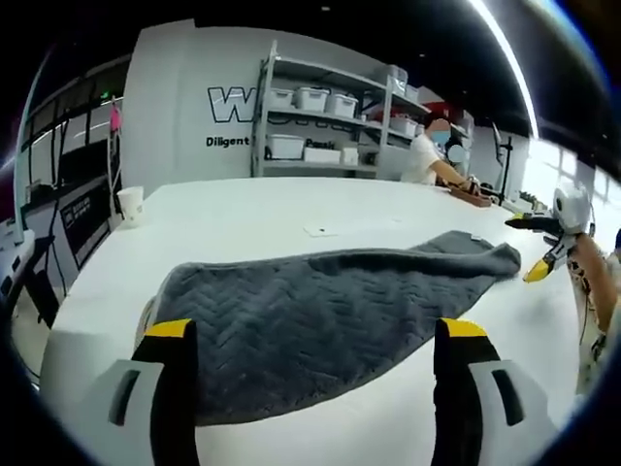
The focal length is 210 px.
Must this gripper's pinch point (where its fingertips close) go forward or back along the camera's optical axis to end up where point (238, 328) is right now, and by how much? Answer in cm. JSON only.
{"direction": "forward", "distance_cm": 4.1}

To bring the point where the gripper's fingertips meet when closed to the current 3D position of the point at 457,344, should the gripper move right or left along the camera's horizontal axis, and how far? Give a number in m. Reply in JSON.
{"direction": "right", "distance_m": 0.065}

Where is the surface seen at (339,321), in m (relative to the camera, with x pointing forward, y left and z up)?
(0.190, -0.024, -0.088)

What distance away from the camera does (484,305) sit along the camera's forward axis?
0.219 meters

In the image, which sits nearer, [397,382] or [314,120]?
[397,382]

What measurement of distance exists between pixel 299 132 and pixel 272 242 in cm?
249.8

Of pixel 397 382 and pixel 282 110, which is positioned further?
pixel 282 110

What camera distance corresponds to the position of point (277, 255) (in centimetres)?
31.2

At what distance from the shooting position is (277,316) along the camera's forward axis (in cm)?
18.8

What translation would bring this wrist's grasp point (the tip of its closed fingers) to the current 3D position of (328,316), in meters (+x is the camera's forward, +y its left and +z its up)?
(0.072, -0.016, -0.034)

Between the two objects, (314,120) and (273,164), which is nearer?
(273,164)

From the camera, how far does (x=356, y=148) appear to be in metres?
2.679

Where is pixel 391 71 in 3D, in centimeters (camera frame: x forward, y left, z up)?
(202.9, -105.0, 220.8)

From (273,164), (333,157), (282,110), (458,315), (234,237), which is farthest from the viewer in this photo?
(333,157)

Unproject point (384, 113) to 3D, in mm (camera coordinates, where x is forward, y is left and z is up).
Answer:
(2165, -876, 1499)

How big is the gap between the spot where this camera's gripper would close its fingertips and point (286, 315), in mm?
78

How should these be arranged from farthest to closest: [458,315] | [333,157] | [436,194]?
1. [333,157]
2. [436,194]
3. [458,315]

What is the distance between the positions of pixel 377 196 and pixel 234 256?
1.990ft

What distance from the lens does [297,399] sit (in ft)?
0.381

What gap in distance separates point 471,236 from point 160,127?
272.0 centimetres

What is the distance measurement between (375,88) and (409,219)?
2.493 meters

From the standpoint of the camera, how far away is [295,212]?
500 millimetres

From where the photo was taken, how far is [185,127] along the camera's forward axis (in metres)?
1.795

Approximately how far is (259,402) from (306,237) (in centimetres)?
29.6

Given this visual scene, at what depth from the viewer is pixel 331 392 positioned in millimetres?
126

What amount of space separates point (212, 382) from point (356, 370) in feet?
0.384

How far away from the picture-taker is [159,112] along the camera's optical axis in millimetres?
1500
